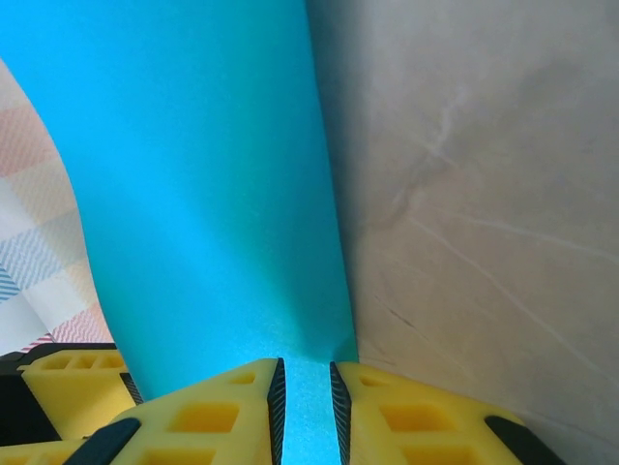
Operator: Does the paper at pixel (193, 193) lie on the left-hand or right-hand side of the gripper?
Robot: To line up with the paper at pixel (193, 193), the gripper must shift left.
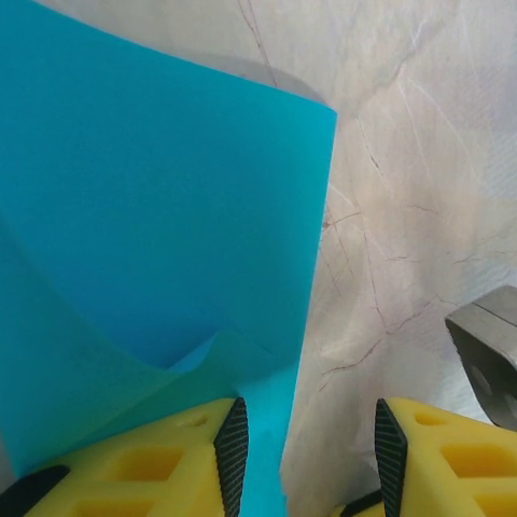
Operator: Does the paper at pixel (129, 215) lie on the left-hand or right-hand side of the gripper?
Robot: To line up with the paper at pixel (129, 215), the gripper must shift left.
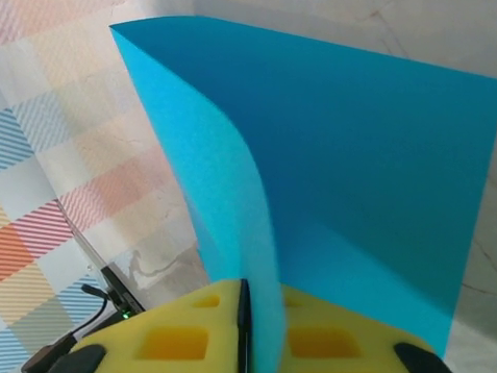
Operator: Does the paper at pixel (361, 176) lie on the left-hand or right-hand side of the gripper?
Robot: To line up with the paper at pixel (361, 176), the gripper must shift right.
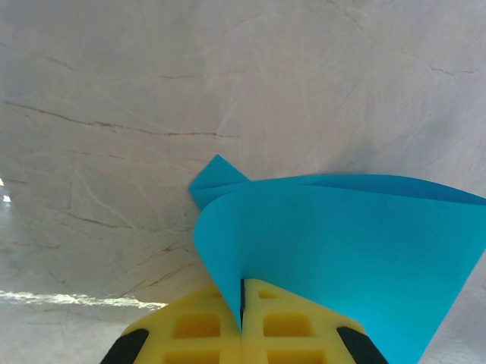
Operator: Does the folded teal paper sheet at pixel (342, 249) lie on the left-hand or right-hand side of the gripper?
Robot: To line up with the folded teal paper sheet at pixel (342, 249), the gripper must shift right.
